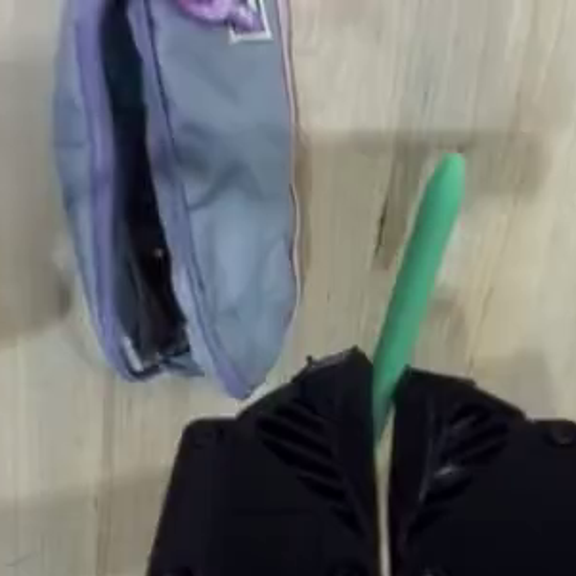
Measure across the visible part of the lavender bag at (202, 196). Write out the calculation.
Physical span: about 9.5 cm
Edges: (64, 203), (293, 193)
Span in pixels = sqrt((293 - 64)^2 + (203 - 193)^2) = 229 px
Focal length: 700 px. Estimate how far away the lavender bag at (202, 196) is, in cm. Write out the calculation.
Distance from the camera = focal length * physical span / span in pixels = 700 * 9.5 / 229 = 29.0 cm
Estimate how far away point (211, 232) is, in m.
0.282
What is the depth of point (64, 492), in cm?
39.6
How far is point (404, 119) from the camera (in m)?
0.351
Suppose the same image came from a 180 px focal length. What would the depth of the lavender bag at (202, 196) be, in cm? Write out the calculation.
Distance from the camera = focal length * physical span / span in pixels = 180 * 9.5 / 229 = 7.5 cm
